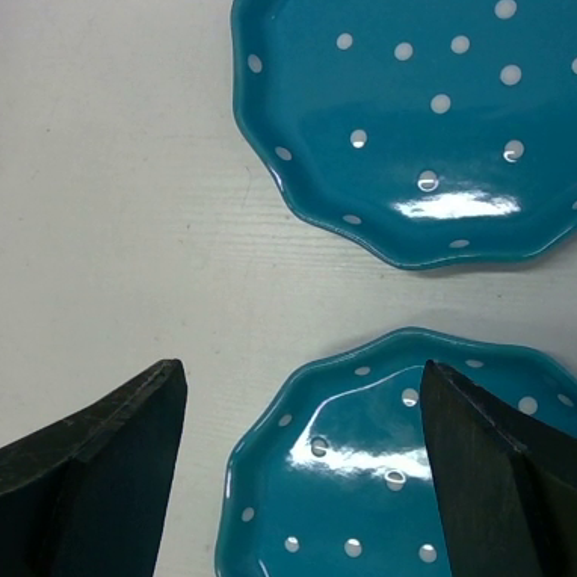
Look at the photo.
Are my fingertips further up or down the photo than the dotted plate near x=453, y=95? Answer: down
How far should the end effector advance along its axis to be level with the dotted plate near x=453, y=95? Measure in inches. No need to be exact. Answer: ~6 in
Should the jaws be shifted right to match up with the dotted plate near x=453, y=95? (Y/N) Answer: Y
